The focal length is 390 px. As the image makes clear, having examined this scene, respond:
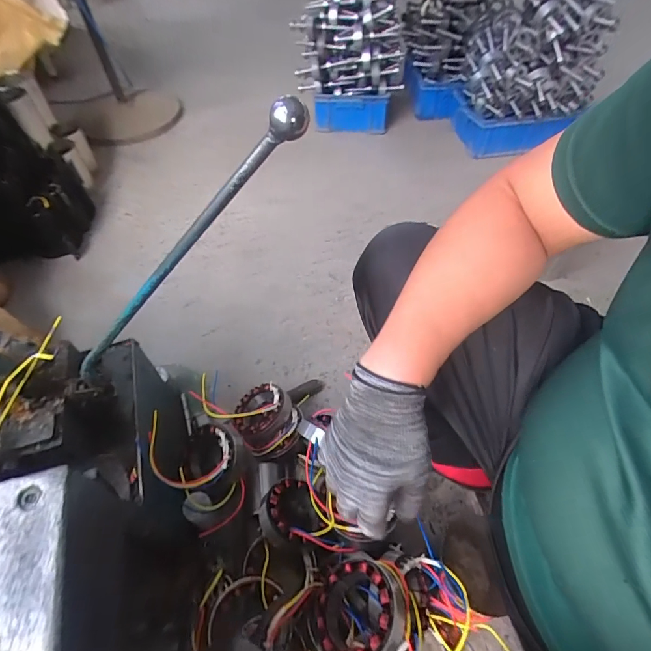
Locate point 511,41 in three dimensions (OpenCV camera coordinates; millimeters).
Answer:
(554, -845, 1161)

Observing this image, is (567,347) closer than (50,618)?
No

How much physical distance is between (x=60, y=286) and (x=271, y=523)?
0.913m

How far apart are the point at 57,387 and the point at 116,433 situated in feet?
0.343

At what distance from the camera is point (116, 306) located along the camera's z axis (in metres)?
1.109

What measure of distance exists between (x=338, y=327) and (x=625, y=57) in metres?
1.230

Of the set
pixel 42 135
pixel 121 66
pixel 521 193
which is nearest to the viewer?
pixel 521 193

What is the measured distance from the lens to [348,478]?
35.0 centimetres

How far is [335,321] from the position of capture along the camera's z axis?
1.007m

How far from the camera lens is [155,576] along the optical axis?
57.4 cm

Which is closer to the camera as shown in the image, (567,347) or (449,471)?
(567,347)

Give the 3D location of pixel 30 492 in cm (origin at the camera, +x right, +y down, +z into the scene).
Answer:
(-26.4, 14.9, 35.3)

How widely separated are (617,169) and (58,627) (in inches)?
21.19

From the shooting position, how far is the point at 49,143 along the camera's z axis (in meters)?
1.253

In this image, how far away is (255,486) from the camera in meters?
0.735

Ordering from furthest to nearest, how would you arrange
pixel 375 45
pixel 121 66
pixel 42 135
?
pixel 121 66, pixel 375 45, pixel 42 135

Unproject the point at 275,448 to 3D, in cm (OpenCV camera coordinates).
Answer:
(-9.4, 23.3, 74.5)

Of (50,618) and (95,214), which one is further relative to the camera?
(95,214)

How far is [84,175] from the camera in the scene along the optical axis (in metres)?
1.312

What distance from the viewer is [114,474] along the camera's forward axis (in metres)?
0.520

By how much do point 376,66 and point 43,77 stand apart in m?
1.655

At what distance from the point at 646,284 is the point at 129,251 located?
1242 millimetres

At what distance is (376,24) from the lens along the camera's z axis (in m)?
1.376
